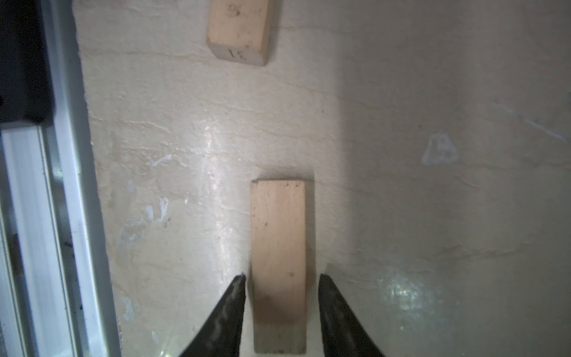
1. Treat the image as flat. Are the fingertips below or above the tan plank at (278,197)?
below
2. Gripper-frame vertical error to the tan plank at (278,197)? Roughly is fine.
up 4 centimetres
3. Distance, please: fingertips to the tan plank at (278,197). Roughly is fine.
4 centimetres
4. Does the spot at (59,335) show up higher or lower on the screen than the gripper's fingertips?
lower
